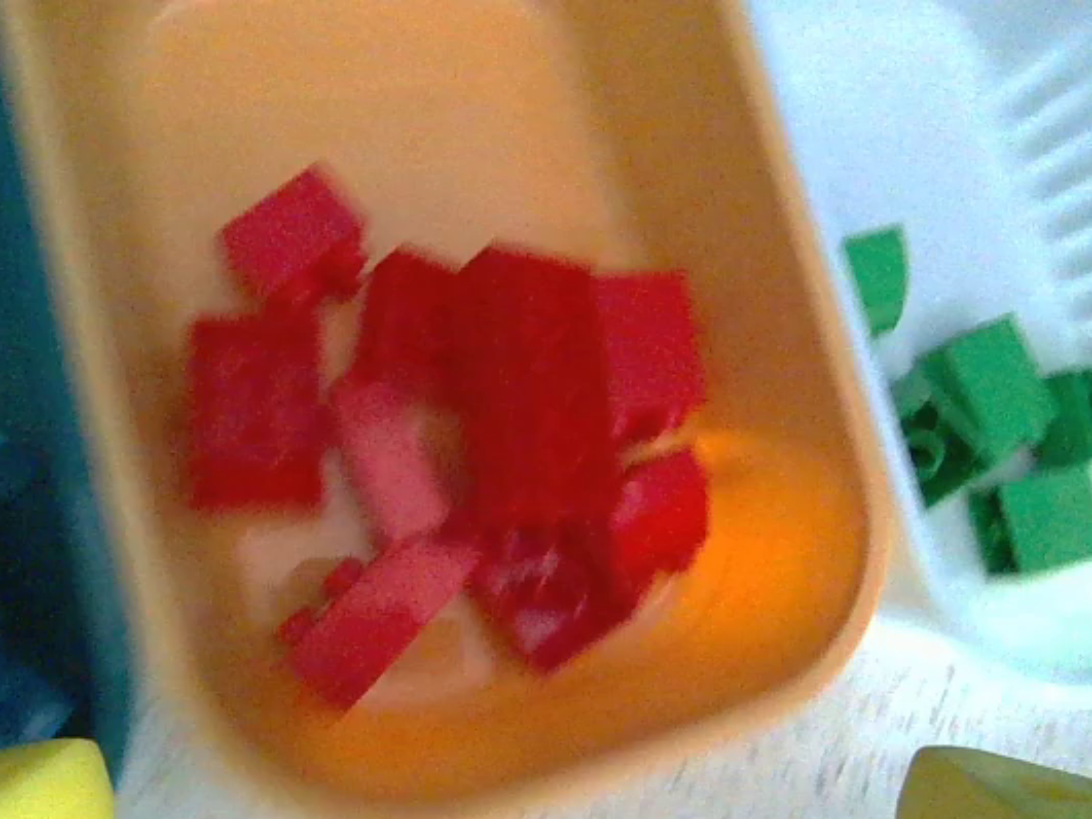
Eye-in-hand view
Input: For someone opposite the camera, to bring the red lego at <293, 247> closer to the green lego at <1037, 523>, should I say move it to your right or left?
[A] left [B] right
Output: [A]
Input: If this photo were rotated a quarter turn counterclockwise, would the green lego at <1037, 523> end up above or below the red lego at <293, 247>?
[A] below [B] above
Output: [B]
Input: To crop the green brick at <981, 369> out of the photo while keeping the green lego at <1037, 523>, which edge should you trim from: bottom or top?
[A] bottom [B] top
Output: [B]
